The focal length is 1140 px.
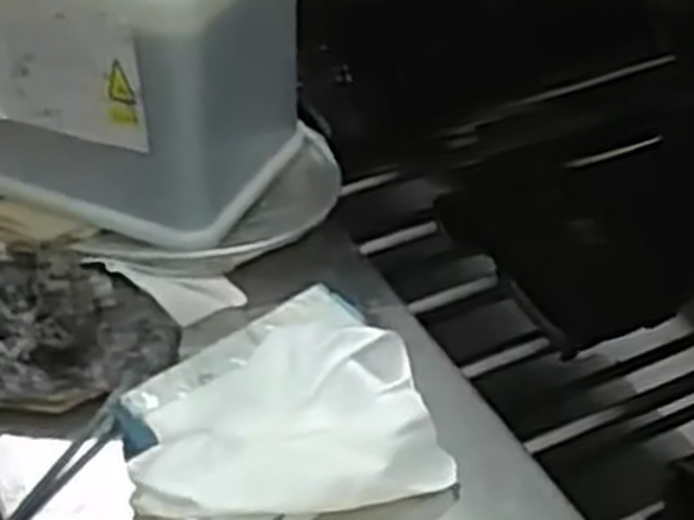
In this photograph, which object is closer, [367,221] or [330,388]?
[330,388]

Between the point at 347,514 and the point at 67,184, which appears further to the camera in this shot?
the point at 67,184

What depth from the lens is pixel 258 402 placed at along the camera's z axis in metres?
0.556

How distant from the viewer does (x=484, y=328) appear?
70.2 cm

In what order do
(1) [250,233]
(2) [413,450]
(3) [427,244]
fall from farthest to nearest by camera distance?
(3) [427,244] > (1) [250,233] > (2) [413,450]

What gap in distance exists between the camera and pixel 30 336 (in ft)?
1.894

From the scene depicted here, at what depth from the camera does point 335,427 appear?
1.786 ft

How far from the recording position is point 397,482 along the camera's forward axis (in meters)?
0.525

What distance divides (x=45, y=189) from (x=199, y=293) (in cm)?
12.4

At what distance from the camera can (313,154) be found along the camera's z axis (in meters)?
0.748

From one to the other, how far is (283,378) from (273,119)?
0.204 meters

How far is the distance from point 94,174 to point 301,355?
0.616ft

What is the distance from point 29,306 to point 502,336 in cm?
28.5

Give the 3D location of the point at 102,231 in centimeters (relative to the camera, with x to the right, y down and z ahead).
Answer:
(-14.3, -1.7, 67.3)

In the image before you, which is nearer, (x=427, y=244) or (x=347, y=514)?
(x=347, y=514)

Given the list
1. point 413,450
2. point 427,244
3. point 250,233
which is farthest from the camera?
point 427,244

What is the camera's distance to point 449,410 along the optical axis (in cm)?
58.8

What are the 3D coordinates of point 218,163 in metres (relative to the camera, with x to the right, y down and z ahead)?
(-0.077, -0.058, 0.688)

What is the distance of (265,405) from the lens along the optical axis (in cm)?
55.5

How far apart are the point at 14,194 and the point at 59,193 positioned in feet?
0.095

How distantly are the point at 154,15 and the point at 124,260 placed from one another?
13.9 cm

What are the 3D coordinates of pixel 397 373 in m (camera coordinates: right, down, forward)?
(0.025, 0.056, 0.559)

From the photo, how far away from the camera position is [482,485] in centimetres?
55.3
